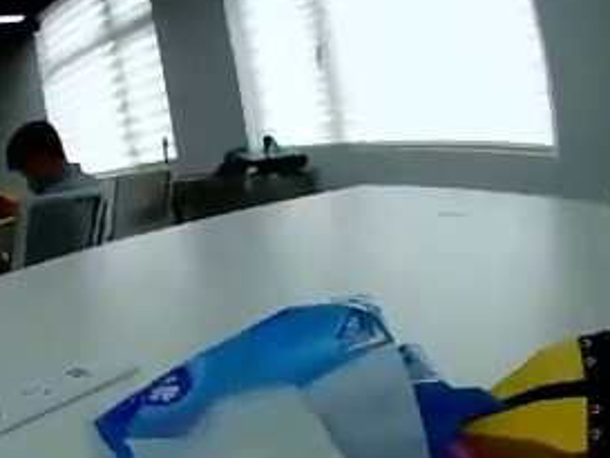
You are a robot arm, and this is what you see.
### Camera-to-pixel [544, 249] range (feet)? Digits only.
2.4

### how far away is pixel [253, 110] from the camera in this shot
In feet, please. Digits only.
9.6

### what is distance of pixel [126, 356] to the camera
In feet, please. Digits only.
1.2

